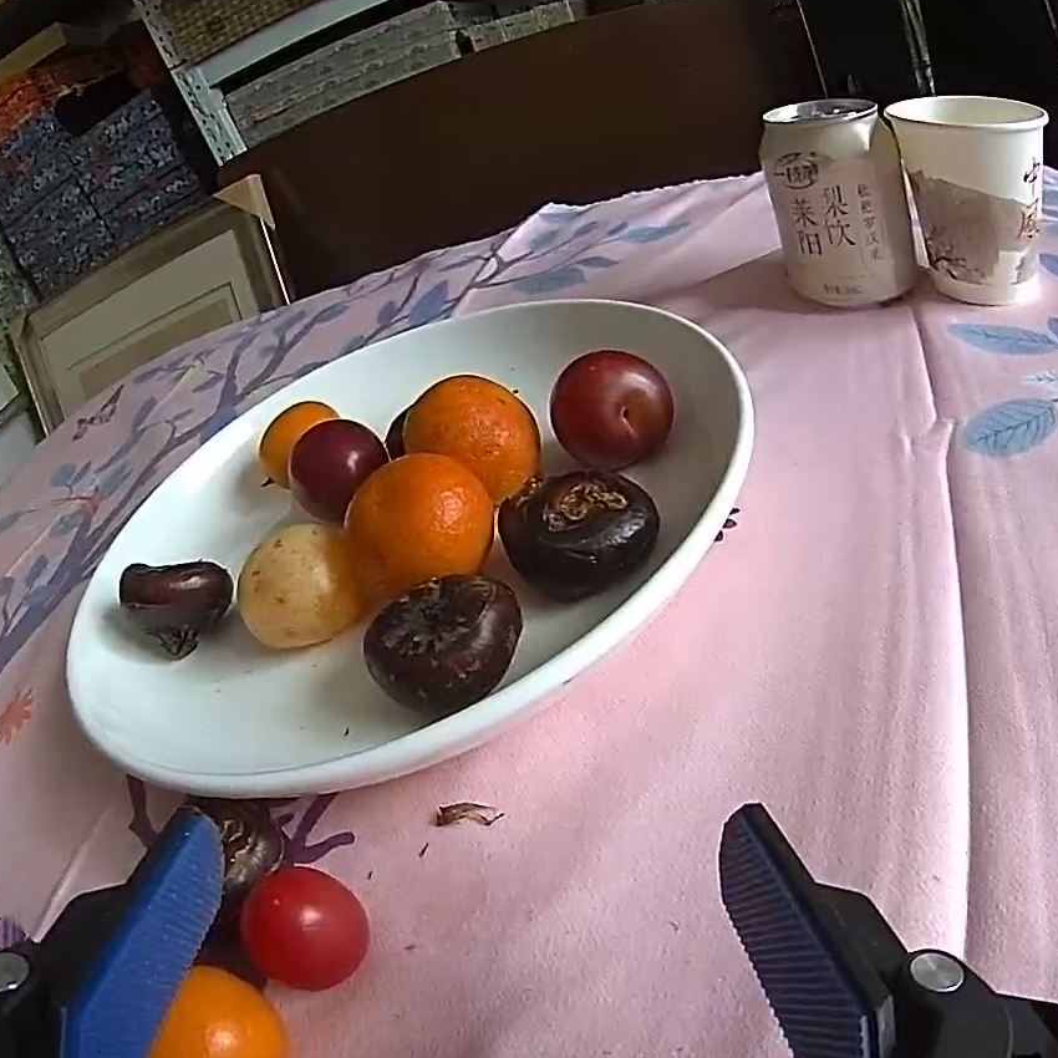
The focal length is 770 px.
I'm about to grab the red fruit at pixel [610, 403]. How wide is it? -> 4.0 cm
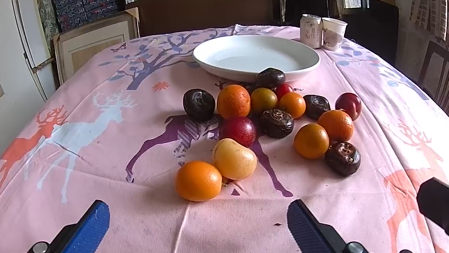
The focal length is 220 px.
I'm about to grab the yellow fruit at pixel [197, 179]. How wide is it? -> 4.0 cm
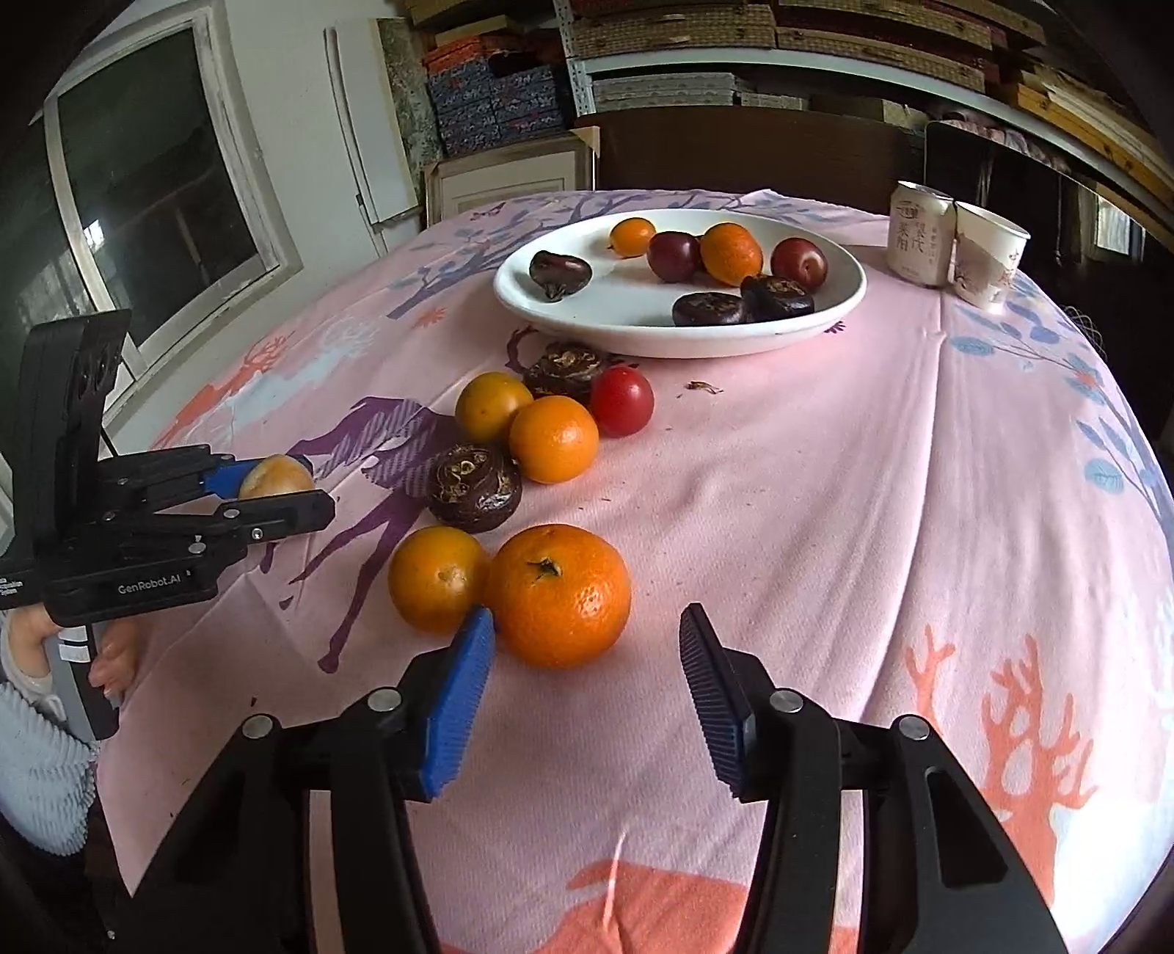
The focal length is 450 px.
I'm about to grab the large orange at pixel [556, 591]. How wide is it? -> 4.1 cm
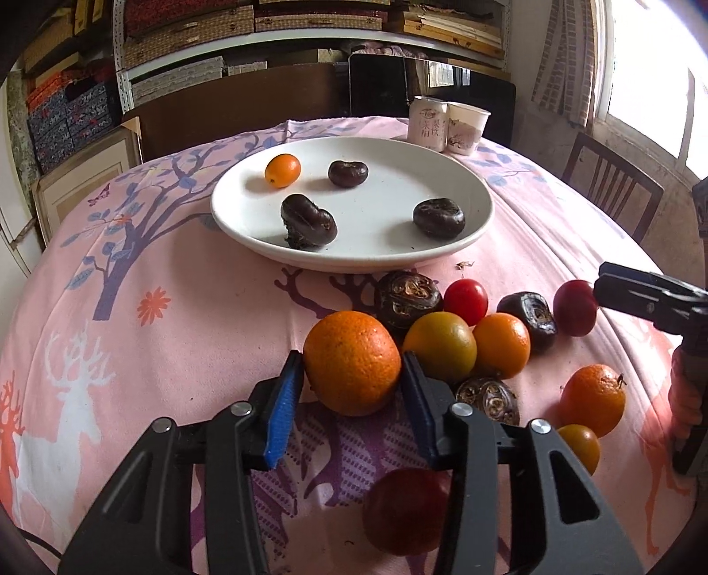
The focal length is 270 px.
I'm about to grab the dark brown fruit at pixel [310, 226]. How wide is it? -> 3.1 cm
